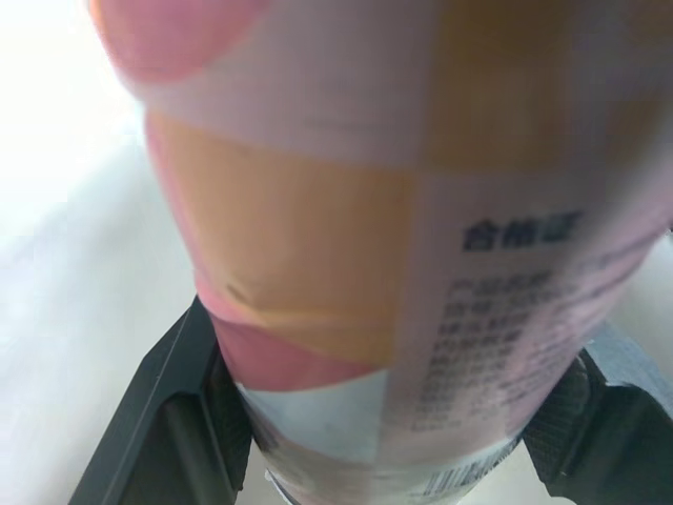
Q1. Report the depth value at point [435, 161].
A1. About 3.9 cm.

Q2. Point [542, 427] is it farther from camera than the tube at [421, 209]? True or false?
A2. True.

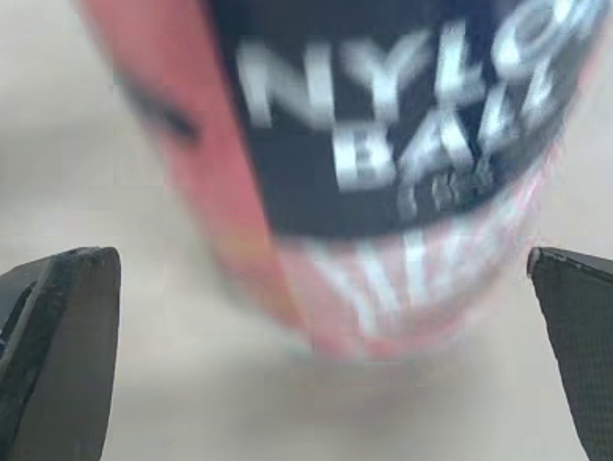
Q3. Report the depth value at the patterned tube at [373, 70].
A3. About 5.8 cm.

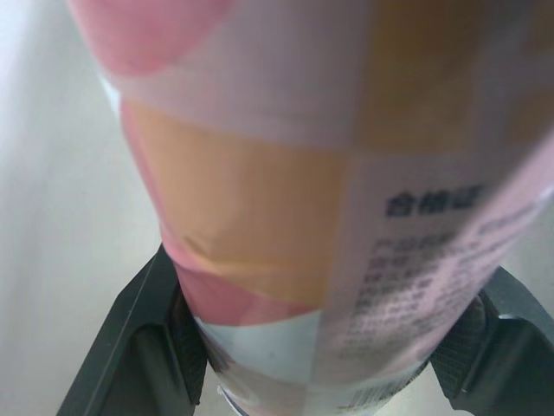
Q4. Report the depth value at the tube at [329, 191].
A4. About 4.4 cm.

